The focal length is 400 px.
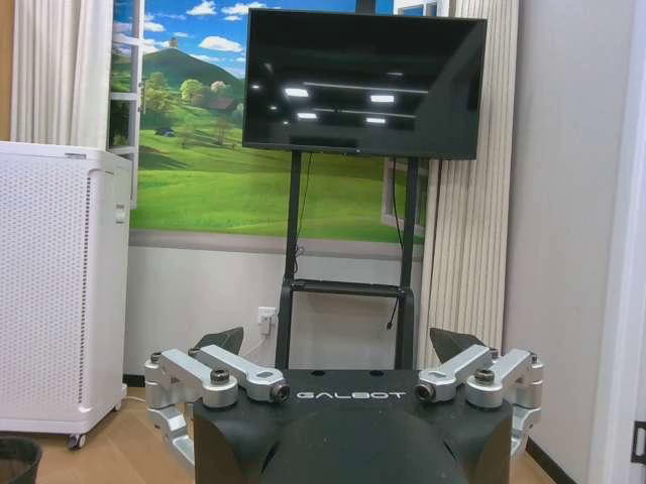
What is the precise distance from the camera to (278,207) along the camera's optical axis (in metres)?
1.878

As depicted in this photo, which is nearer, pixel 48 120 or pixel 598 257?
pixel 598 257

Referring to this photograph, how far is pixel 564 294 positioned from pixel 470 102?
2.733 ft

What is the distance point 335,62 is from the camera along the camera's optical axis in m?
1.607

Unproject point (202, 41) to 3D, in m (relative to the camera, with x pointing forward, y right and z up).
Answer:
(1.828, -0.544, 0.953)

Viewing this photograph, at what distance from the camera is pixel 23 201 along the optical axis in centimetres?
133.0

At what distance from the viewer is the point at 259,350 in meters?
1.916

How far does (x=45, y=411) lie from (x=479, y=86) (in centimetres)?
204.8

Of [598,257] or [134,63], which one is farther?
[134,63]

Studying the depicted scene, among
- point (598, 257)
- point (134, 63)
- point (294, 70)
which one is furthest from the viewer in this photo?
point (134, 63)

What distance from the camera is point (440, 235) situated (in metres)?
1.752

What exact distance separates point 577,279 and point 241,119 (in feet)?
5.019

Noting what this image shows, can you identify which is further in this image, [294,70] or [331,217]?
[331,217]

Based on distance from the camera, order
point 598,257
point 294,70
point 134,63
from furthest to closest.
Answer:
point 134,63
point 294,70
point 598,257

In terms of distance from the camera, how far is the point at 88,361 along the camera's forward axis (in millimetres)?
1377

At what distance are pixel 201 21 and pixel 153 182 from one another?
30.79 inches

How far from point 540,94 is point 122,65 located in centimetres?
186.0

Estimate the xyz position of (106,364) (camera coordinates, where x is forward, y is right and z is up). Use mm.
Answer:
(1499, -813, -459)

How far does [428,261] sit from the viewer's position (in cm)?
177.8

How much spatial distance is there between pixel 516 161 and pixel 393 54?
730 millimetres

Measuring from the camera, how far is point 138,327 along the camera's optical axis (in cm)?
190.4

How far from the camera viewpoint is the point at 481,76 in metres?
1.594

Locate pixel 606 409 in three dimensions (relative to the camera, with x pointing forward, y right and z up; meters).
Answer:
(1.172, 0.864, -0.496)
